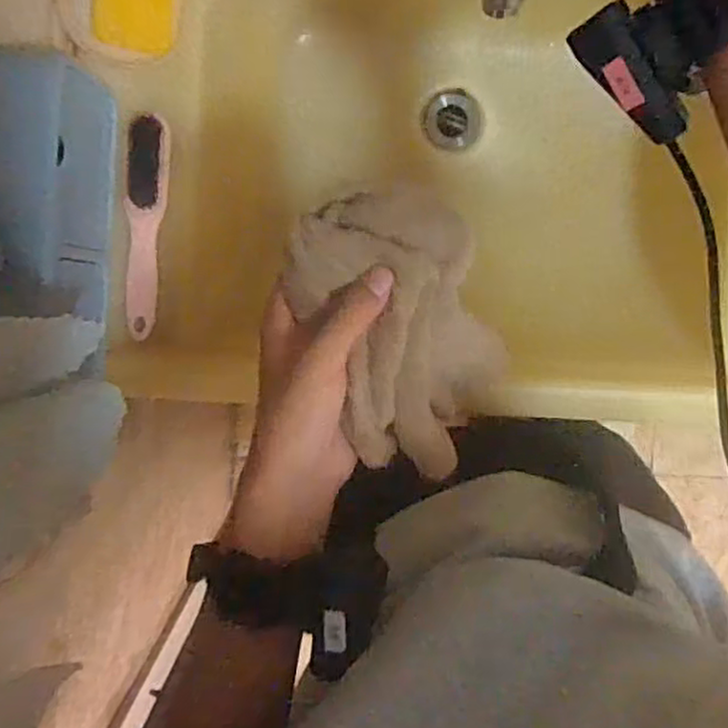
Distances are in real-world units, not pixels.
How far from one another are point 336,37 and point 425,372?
0.465m

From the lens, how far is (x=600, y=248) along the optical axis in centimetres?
78.1

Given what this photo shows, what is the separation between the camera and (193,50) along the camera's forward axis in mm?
592

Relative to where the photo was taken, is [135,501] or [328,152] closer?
[328,152]

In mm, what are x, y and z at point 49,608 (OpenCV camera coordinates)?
(-268, 206, 629)

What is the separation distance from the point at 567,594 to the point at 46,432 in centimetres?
30.1

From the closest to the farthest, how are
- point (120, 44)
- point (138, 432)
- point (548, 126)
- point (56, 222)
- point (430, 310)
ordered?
point (430, 310) < point (56, 222) < point (120, 44) < point (548, 126) < point (138, 432)

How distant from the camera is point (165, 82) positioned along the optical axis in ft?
1.929

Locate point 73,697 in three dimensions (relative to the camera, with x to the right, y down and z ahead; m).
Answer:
(-0.274, 0.314, 0.701)

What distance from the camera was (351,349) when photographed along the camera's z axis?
1.226ft

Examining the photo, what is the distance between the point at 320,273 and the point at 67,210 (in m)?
0.204

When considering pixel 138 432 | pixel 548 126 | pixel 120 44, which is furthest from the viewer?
pixel 138 432

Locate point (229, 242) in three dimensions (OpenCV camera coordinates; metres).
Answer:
(-0.127, -0.119, 0.674)

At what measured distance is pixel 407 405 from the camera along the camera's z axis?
39.0cm

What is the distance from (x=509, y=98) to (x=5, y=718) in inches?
26.70

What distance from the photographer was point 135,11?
561 mm

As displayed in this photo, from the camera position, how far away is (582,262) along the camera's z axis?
795 millimetres

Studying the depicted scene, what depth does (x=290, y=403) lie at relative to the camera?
37.5 centimetres

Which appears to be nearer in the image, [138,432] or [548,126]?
[548,126]

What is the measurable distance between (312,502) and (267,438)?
0.142 feet

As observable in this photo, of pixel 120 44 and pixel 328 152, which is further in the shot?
pixel 328 152

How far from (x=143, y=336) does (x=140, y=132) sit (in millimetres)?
170

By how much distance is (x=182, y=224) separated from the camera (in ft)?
2.061
